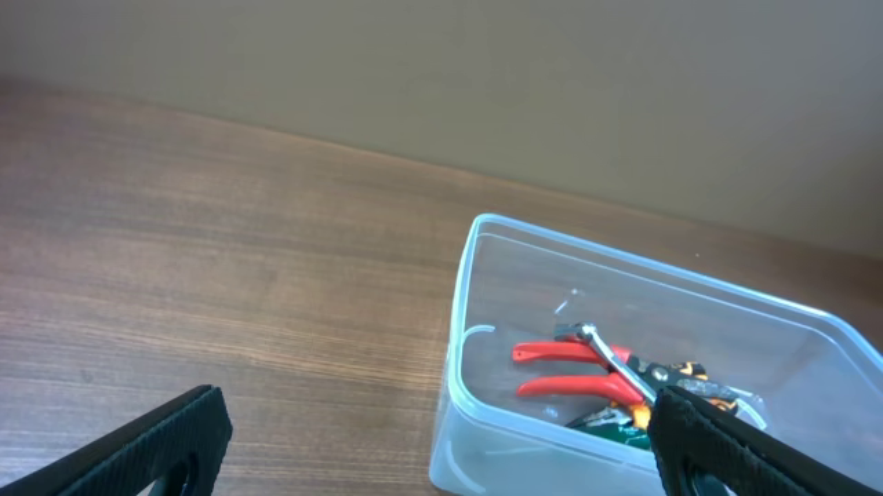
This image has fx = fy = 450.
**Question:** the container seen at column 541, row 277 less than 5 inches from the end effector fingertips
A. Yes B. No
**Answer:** B. No

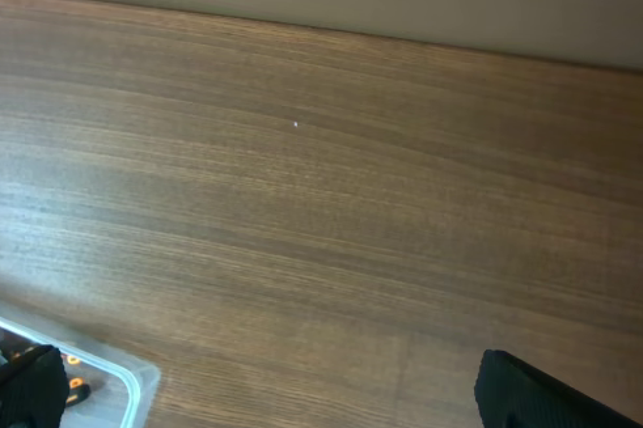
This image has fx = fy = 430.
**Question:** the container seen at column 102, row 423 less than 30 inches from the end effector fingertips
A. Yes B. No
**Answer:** A. Yes

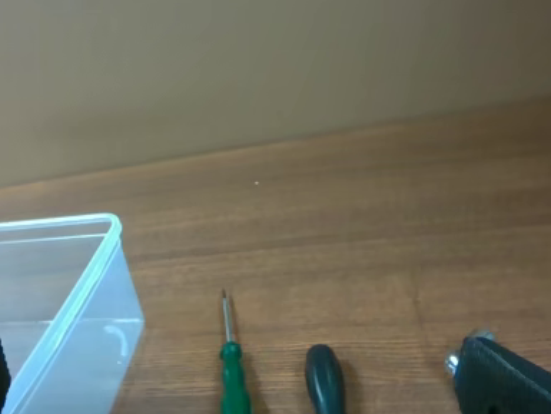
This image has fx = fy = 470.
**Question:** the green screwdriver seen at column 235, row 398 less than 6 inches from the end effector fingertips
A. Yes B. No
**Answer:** B. No

